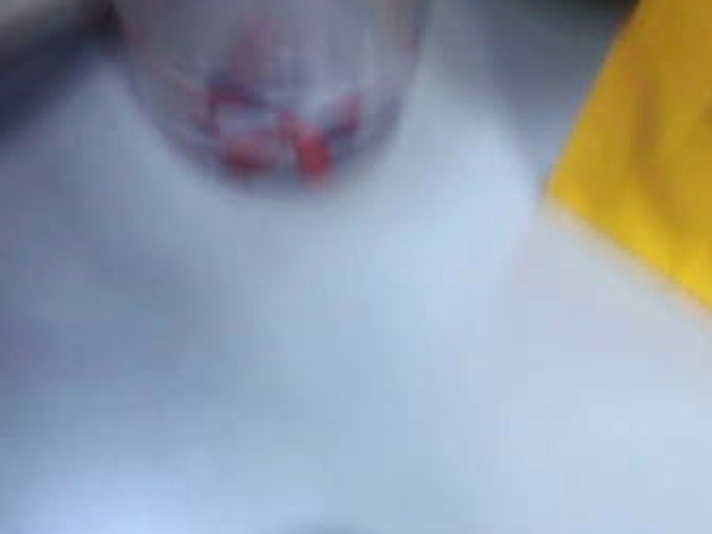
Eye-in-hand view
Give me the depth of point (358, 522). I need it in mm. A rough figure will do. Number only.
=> 230
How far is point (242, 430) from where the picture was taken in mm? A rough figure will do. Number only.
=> 239
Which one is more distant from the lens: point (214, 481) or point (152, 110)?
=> point (152, 110)
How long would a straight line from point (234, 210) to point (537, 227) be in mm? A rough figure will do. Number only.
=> 83
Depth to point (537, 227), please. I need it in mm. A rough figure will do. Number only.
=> 270
